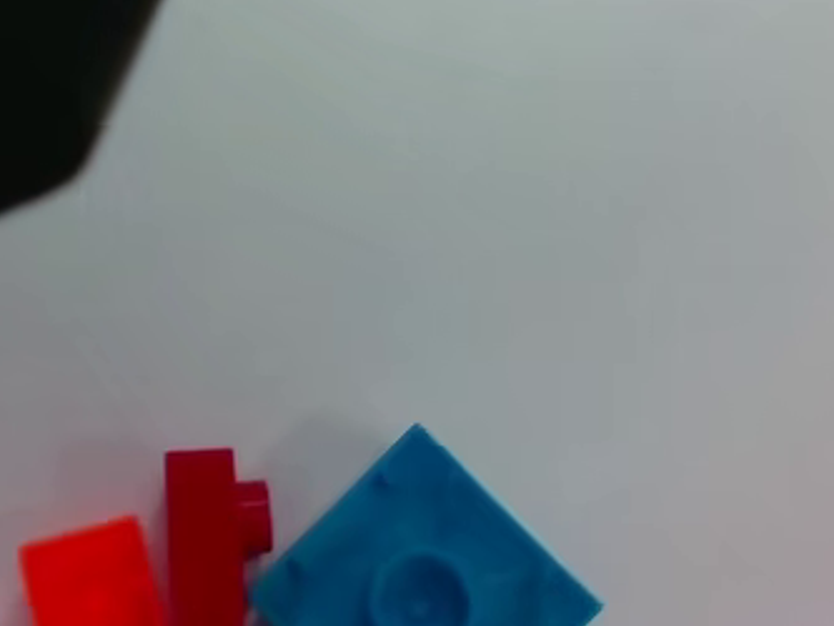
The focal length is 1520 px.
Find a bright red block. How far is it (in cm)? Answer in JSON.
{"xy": [93, 597], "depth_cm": 19.2}
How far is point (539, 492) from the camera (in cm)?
20.6
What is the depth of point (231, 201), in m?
0.223
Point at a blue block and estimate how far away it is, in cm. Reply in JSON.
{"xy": [427, 599], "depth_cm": 19.3}
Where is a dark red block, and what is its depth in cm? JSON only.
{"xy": [214, 564], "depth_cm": 19.0}
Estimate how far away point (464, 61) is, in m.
0.232
